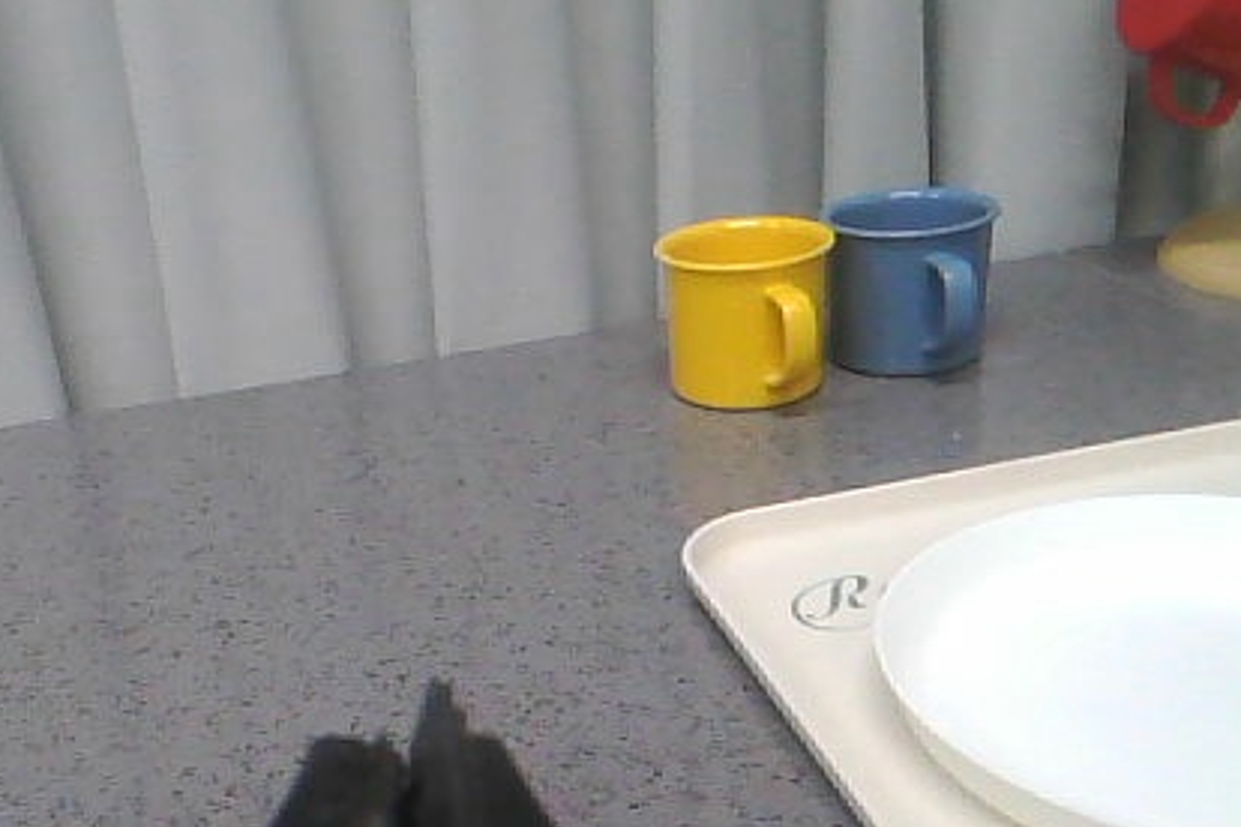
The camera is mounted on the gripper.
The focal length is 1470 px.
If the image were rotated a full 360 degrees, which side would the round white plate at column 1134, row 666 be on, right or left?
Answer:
Right.
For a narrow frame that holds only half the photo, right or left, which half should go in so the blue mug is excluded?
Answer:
Left.
